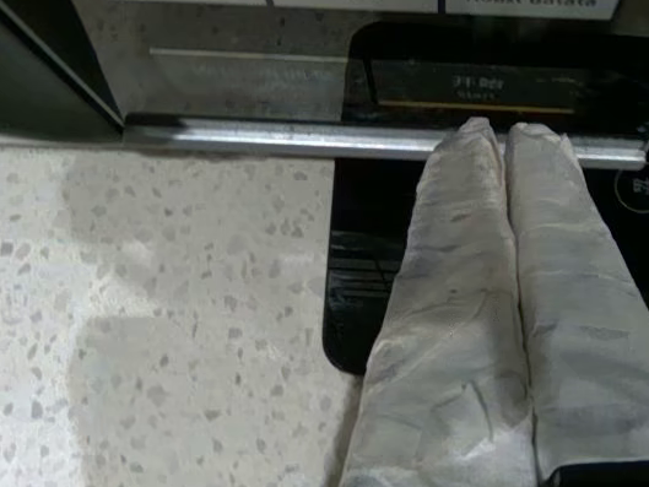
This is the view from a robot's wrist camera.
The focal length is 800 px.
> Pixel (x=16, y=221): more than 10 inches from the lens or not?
no
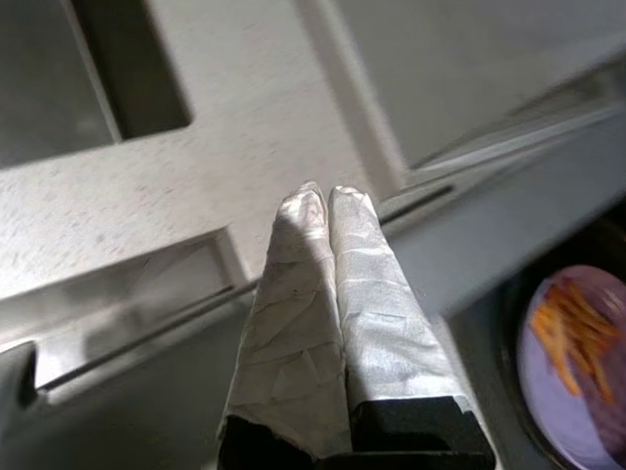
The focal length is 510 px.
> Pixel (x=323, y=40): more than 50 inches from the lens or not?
no
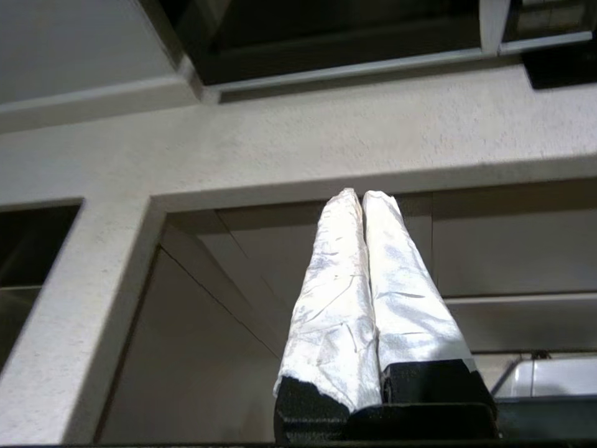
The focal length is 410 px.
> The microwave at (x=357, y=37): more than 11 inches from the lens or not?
yes
